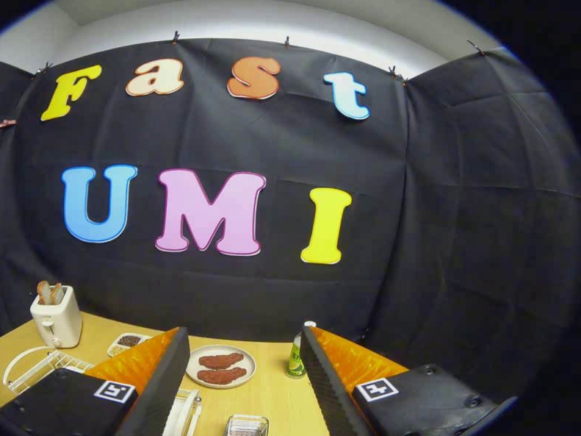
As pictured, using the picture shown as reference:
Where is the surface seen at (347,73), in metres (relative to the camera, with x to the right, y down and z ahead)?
(0.300, -0.767, 0.904)

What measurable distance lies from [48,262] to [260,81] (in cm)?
122.2

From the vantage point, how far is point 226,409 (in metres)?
0.356

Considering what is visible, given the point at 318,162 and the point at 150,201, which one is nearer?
the point at 150,201

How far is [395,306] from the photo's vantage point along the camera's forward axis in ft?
2.809

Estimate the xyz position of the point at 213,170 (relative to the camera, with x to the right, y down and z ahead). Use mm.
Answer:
(-254, -189, 770)

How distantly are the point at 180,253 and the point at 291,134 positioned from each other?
2.052ft

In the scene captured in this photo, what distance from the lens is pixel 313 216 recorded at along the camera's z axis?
852mm

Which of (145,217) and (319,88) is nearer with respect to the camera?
(145,217)

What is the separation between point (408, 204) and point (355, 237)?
0.955 feet

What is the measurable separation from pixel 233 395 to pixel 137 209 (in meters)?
0.718

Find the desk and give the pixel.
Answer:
(279, 404)

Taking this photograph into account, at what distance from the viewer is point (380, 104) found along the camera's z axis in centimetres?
93.4

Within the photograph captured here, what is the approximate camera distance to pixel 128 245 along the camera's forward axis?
687mm

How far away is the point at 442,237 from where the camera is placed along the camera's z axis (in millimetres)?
760

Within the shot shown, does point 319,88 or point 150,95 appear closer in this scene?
point 150,95

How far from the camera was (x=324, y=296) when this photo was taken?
863mm

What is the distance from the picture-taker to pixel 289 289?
32.59 inches
